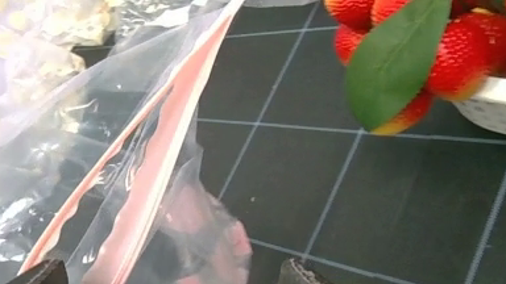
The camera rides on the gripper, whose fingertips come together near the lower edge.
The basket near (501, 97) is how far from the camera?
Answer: 0.248 m.
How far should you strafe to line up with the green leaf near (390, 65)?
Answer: 0.107 m right.
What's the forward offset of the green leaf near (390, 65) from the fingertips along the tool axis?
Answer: 0.139 m.
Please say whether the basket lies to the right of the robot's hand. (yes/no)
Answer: Yes.
